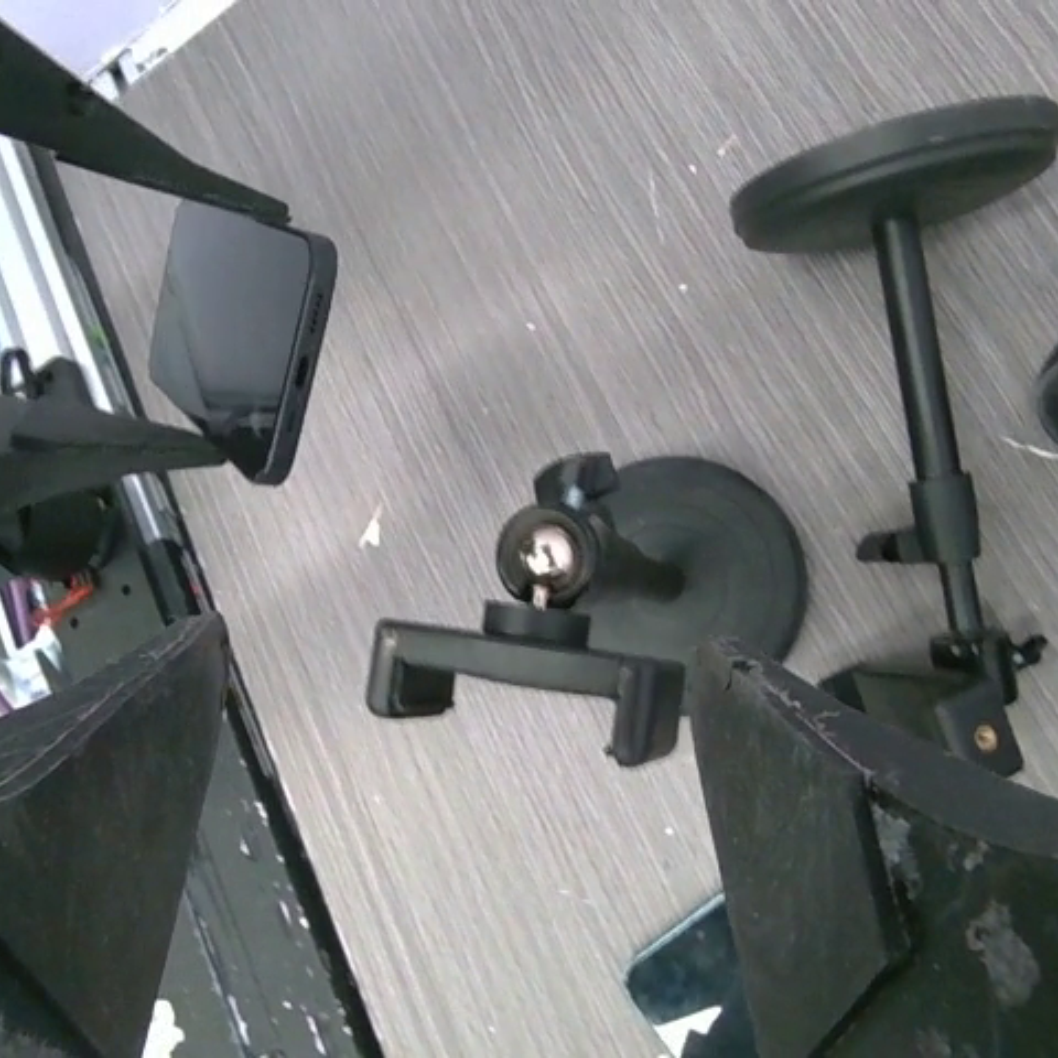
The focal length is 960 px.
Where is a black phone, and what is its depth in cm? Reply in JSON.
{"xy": [250, 274], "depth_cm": 28.0}
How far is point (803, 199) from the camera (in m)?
0.321
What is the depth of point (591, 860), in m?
0.424
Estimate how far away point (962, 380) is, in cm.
38.6
